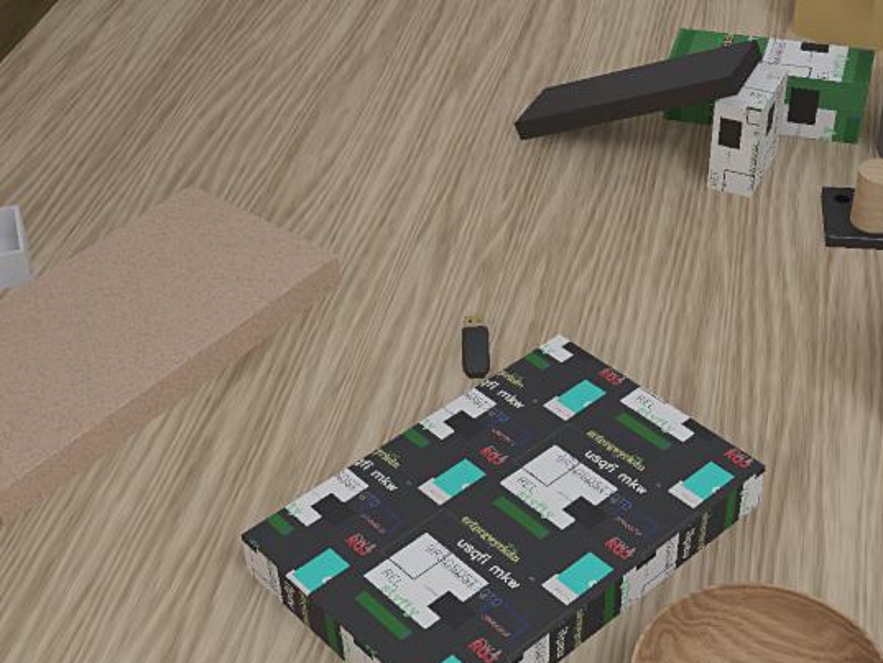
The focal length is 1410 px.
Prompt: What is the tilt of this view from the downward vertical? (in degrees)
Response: 51

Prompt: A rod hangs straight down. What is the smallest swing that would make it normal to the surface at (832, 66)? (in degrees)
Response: 0

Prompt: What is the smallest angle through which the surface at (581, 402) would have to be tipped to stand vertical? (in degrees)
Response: 90

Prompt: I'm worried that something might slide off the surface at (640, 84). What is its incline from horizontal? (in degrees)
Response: 25

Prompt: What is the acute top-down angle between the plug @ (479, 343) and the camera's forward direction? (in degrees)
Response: 2

